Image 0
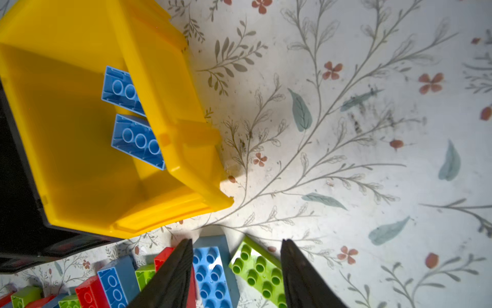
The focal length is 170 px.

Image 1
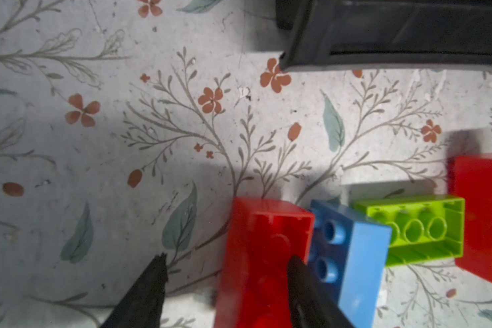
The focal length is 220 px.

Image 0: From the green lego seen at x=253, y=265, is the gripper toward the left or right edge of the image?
left
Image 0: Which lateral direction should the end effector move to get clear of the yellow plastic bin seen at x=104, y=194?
right
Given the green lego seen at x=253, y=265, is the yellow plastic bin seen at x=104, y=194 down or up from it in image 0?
up
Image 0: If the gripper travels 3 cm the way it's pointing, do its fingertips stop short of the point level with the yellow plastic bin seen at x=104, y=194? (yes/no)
yes
